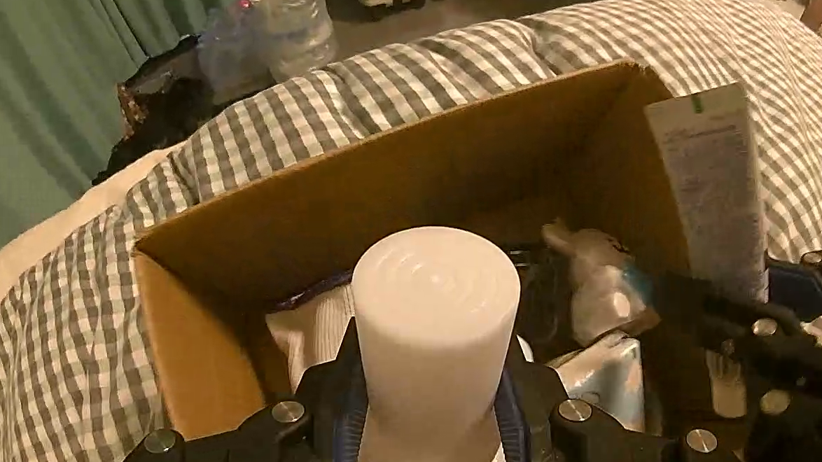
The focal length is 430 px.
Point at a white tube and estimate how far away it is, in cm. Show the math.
Location: (435, 293)
Edges: (363, 368), (502, 368)
Size in the image = 502 - 363 = 139 px
Real size ~ 2.9 cm
Depth = focal length * real size / size in the image = 430 * 2.9 / 139 = 9.0 cm
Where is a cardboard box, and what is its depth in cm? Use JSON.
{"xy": [567, 148], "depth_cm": 21.0}
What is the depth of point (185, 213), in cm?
12.1
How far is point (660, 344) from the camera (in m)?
0.201
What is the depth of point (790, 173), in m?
0.250
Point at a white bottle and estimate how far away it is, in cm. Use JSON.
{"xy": [290, 12], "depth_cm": 121.6}
